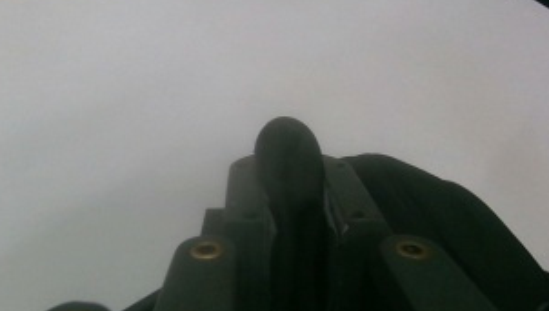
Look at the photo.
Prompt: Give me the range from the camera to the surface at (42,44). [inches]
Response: 8.1 in

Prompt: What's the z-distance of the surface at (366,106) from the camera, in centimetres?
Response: 24.9 cm

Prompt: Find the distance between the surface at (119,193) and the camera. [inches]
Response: 6.5 in

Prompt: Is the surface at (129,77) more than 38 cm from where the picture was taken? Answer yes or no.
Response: no

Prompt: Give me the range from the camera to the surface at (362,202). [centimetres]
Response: 8.5 cm

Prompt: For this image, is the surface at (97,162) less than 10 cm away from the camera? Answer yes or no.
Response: no

